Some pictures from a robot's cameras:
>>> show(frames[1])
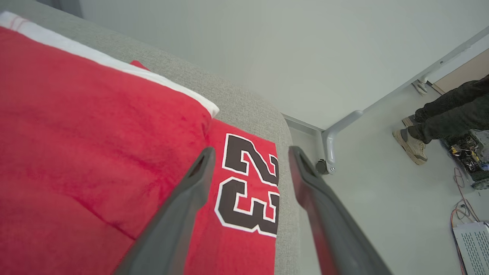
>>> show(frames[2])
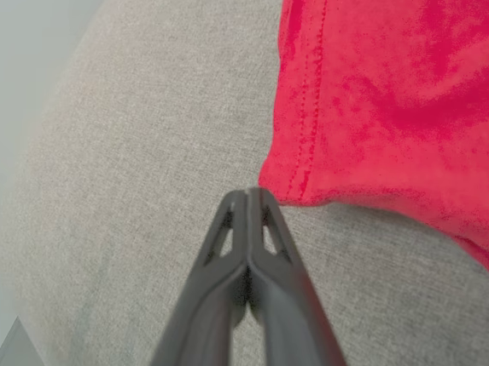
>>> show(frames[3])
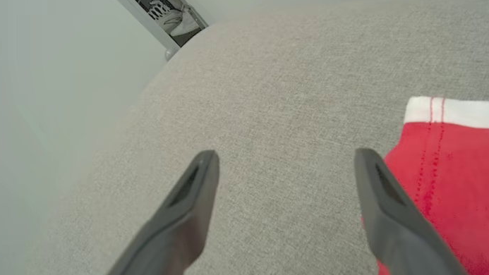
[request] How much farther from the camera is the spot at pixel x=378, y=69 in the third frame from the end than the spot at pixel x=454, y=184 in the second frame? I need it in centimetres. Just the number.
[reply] 44.8
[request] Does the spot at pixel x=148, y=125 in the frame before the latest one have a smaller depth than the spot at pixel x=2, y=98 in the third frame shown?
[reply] yes
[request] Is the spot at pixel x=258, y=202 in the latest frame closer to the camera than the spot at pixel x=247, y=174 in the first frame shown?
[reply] no
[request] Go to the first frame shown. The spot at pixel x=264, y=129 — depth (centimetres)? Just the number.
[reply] 28.6
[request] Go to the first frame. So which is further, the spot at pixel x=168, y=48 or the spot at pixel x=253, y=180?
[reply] spot at pixel x=168, y=48
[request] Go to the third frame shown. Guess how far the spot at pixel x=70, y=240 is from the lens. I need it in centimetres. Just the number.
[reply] 40.0
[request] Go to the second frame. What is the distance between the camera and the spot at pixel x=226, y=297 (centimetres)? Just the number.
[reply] 7.7
